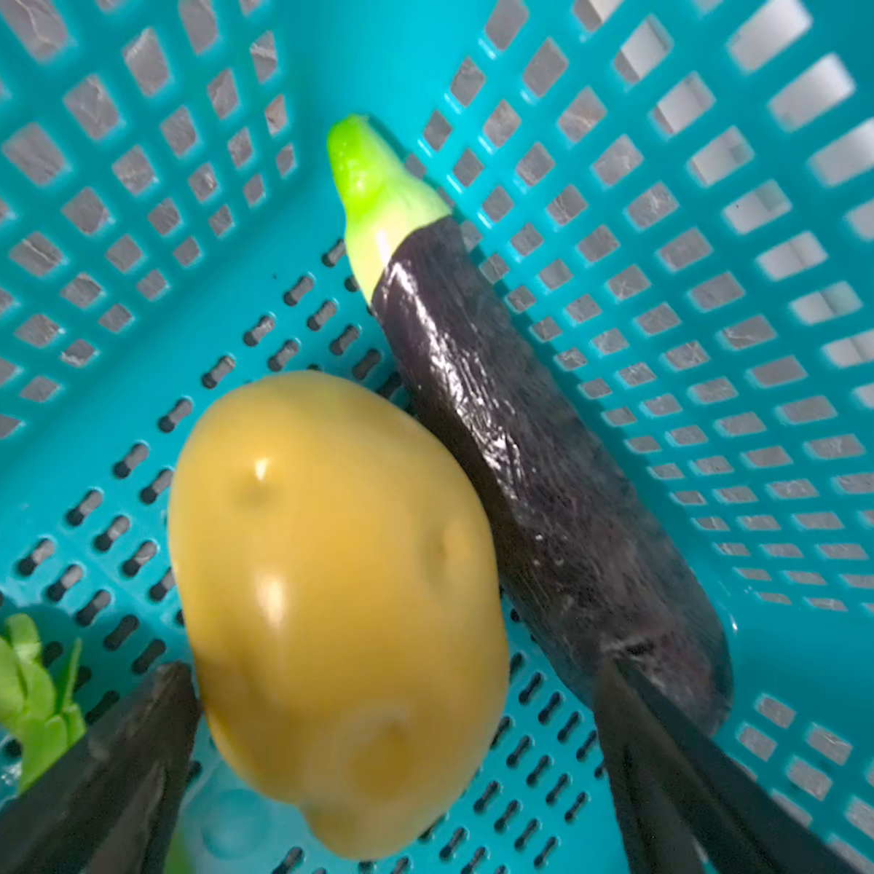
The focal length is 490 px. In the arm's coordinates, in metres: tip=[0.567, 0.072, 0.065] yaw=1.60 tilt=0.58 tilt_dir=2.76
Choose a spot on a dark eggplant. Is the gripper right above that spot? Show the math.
Dark eggplant: at (539, 468)
Where the gripper would land: (387, 696)
Offset right in the image ~ 0.039 m
Offset up in the image ~ 0.041 m
Image right, in the arm's axes = (cos(yaw), sin(yaw)) = (cos(1.60), sin(1.60)) = (-0.029, 1.000)
Image up, in the arm's axes = (-sin(yaw), cos(yaw)) = (-1.000, -0.029)
Move = offset right * image right + offset up * image up = 0.039 * (-0.029, 1.000) + 0.041 * (-1.000, -0.029) = (-0.042, 0.038) m
Target = tip + move = (0.567, 0.072) + (-0.042, 0.038) = (0.525, 0.110) m
Length of the move = sqrt((-0.042)**2 + 0.038**2) = 0.057 m
Lined up (within 0.02 m)? 0.057 >= 0.02, so no
